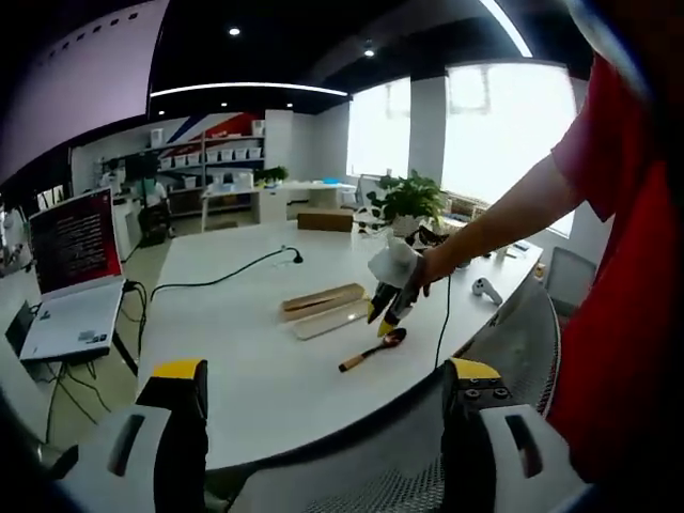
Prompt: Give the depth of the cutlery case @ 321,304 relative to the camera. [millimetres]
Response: about 578 millimeters

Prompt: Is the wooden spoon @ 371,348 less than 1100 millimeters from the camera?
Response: yep

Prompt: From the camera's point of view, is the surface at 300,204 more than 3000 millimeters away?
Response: yep

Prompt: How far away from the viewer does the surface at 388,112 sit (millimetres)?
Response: about 3492 millimeters

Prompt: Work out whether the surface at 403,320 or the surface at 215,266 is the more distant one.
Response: the surface at 215,266

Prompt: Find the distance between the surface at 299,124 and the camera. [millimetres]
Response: about 5595 millimeters

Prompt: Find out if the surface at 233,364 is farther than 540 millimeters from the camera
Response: nope

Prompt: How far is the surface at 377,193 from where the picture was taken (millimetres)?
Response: about 1206 millimeters

